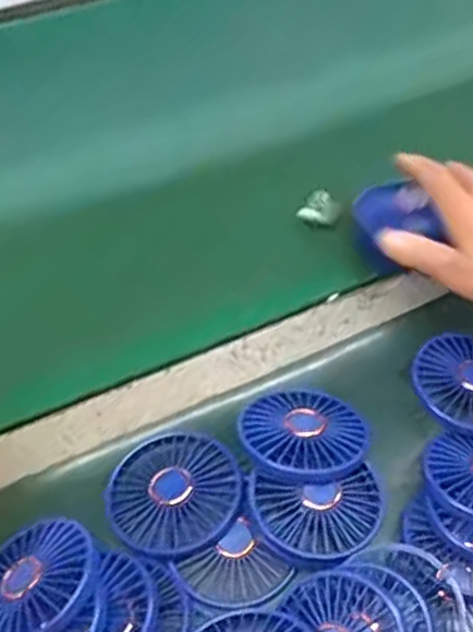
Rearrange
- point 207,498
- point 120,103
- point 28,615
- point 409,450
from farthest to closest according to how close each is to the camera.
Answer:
point 120,103, point 409,450, point 207,498, point 28,615

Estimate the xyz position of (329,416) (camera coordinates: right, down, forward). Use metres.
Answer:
(0.064, 0.069, 0.482)

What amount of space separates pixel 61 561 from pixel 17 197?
42.8 centimetres

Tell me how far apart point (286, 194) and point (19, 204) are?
0.255 metres

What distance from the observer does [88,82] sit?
73.4 cm

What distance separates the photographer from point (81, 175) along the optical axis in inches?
29.85

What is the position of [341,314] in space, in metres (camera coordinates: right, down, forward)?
(0.080, 0.001, 0.544)

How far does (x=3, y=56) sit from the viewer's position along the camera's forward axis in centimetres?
72.4

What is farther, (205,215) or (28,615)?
(205,215)

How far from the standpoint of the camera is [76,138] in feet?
2.457

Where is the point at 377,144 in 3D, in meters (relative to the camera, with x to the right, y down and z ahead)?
(0.145, -0.164, 0.756)

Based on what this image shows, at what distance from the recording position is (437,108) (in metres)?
0.746

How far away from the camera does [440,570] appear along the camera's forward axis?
0.408 meters

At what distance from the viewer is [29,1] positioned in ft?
2.479

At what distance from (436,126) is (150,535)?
0.514 m

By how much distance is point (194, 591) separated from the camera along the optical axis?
0.430 m

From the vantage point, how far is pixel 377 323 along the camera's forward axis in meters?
0.545

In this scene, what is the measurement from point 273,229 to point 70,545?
43.2cm

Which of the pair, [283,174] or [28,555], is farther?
[283,174]

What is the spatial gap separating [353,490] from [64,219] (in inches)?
17.32

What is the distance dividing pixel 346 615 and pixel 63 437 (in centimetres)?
22.7

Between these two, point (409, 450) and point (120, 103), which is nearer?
point (409, 450)

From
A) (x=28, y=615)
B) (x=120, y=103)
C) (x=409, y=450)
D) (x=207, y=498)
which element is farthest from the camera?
(x=120, y=103)
